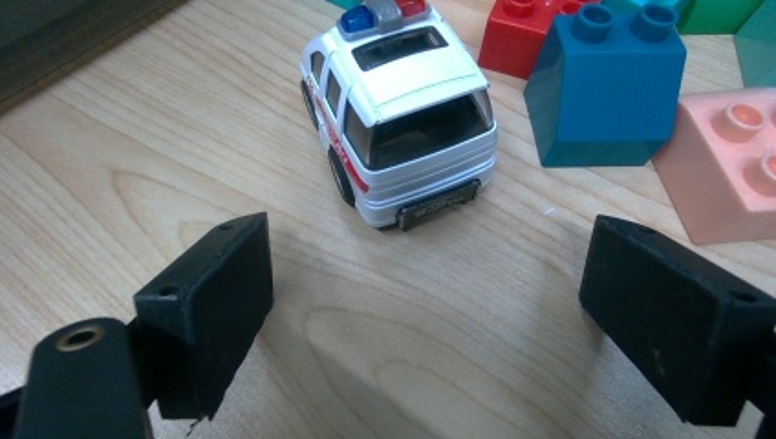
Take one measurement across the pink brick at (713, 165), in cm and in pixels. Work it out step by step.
Actual span ≈ 4.1 cm
Edges: (713, 92), (713, 242)
Span in the image = 242 - 92 = 150 px
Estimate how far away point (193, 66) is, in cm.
14.1
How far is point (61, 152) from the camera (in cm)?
12.3
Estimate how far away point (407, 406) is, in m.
0.089
